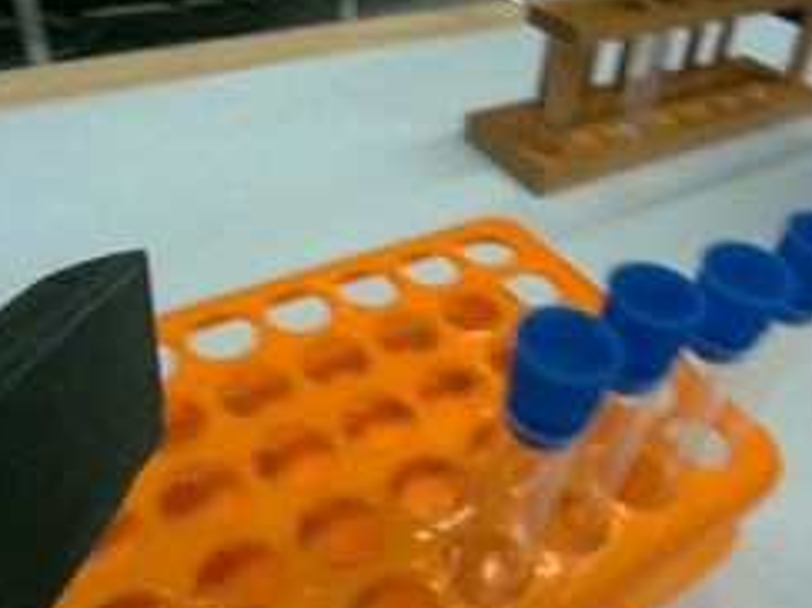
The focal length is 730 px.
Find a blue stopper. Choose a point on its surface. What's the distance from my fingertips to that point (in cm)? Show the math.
Where the fingertips would meet: pixel (491, 300), depth: about 11.2 cm
Blue stopper: pixel (746, 278), depth: about 13.0 cm
Ahead = object depth - fingertip depth = 13.0 - 11.2 = 1.8 cm
Right of the fingertips: about 4.8 cm
Down from the fingertips: about -0.3 cm
Distance = sqrt(ahead^2 + right^2 + down^2) = sqrt(1.8^2 + 4.8^2 + (-0.3)^2) = 5.1 cm
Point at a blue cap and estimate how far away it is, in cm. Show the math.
Pixel: (656, 309)
Edges: (654, 265), (654, 385)
Size in the image = 385 - 265 = 120 px
Real size: about 2.0 cm
Distance from the camera = focal length * real size / size in the image = 730 * 2.0 / 120 = 12.2 cm
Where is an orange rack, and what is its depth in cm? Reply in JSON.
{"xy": [268, 556], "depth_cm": 14.9}
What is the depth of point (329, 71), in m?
0.454
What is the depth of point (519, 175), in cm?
36.7
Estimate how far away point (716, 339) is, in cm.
13.1
